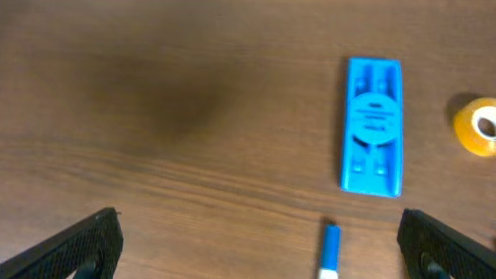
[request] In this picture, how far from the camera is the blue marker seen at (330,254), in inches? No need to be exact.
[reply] 10
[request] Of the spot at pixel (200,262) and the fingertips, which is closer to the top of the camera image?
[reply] The fingertips
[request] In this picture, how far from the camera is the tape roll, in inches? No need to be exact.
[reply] 12
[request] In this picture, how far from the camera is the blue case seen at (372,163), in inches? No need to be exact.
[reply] 11
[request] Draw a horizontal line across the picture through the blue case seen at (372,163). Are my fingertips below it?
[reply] Yep
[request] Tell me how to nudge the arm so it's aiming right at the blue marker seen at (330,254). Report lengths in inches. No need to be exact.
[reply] right by 2 / down by 6
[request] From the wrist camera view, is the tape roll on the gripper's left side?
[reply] Nope
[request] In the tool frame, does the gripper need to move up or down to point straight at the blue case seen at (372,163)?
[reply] down
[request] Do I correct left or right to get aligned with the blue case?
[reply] right
